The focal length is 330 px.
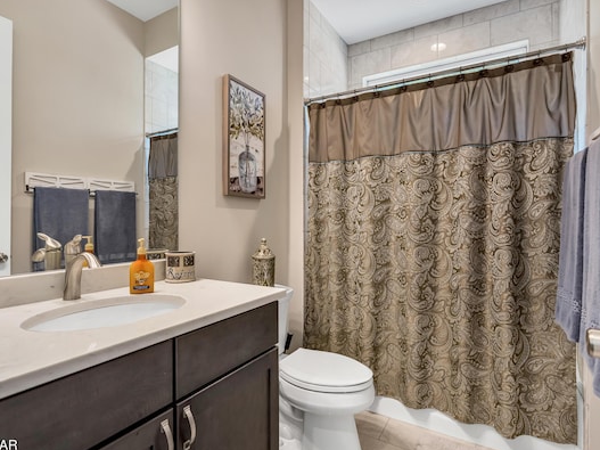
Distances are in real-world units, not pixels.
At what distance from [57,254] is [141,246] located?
24cm

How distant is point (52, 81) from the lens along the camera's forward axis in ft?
3.38

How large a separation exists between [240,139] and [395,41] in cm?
164

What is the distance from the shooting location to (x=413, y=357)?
179 cm

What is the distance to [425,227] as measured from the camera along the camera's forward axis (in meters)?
1.77

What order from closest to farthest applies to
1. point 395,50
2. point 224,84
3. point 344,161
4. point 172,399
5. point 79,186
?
point 172,399 → point 79,186 → point 224,84 → point 344,161 → point 395,50

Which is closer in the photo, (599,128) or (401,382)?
(599,128)

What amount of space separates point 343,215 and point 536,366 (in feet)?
3.93

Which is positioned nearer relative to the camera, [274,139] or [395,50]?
[274,139]

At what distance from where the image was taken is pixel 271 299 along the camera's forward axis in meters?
1.11

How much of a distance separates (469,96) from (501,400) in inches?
59.7

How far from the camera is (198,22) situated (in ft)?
4.99

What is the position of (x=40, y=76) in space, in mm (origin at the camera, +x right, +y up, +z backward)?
(-788, 449, -1001)

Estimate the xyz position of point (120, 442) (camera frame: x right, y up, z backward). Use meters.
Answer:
(-0.36, -0.43, -0.66)

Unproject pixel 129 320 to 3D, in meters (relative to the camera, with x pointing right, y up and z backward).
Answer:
(-0.55, -0.31, -1.06)

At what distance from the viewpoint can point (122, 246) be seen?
124 cm

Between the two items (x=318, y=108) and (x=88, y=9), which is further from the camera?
(x=318, y=108)

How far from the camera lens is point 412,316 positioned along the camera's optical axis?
179 centimetres

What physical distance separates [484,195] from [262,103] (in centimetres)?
131

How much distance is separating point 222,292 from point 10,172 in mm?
702

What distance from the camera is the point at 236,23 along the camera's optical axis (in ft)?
5.78

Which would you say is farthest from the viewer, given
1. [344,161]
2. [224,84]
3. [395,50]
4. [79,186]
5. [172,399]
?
[395,50]

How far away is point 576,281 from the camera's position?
119 cm
